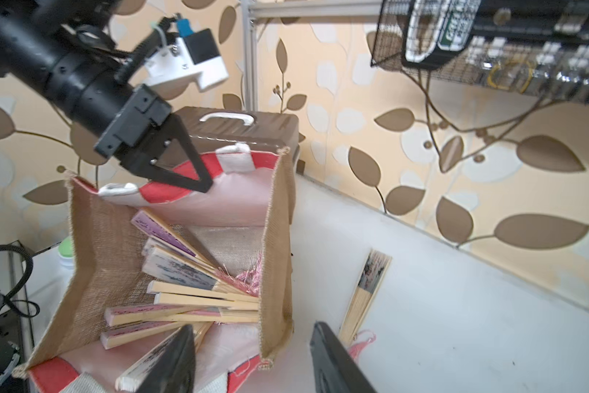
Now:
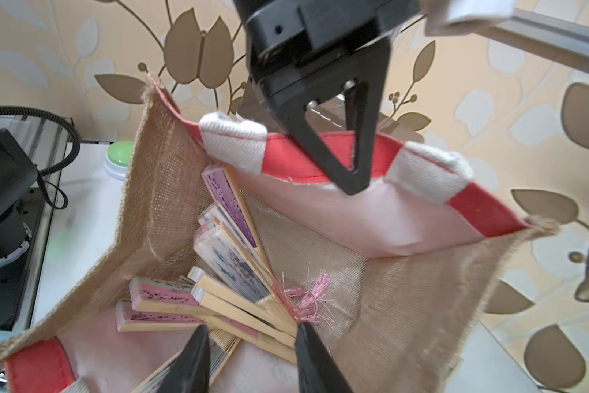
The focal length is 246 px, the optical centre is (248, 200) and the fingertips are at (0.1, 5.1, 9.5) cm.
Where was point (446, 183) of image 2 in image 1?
[245, 158]
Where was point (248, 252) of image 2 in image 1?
[188, 259]
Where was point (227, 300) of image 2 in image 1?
[181, 293]
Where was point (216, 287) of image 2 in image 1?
[169, 286]
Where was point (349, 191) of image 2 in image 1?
[203, 190]
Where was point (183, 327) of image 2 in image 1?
[156, 331]
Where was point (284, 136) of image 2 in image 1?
[151, 181]
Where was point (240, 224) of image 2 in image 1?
[174, 243]
